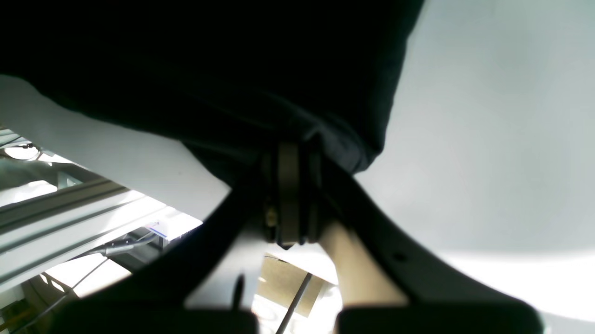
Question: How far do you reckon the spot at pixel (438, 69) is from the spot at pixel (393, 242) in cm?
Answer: 12.9

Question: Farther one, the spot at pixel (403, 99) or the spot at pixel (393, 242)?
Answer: spot at pixel (403, 99)

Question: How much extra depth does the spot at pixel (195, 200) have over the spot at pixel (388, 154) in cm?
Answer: 6.8

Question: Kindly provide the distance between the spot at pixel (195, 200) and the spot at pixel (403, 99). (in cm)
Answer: 19.3

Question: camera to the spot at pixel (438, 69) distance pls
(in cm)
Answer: 14.8

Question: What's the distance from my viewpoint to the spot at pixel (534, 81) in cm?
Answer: 13.4

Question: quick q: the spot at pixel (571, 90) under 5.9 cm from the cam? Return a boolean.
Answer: false

